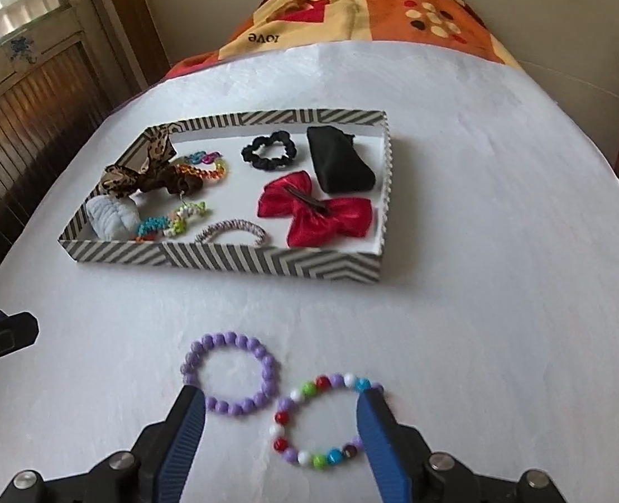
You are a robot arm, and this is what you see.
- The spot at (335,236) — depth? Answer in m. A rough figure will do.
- Somewhere near 0.29 metres.
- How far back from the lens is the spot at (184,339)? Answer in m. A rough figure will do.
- Maybe 0.24 metres.
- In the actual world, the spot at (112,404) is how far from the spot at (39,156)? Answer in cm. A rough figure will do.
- Best guess: 57 centimetres.
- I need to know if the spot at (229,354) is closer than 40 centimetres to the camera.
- Yes.
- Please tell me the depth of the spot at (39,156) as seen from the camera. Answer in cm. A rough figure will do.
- Approximately 50 centimetres.
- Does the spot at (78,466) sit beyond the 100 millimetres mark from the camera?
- Yes.
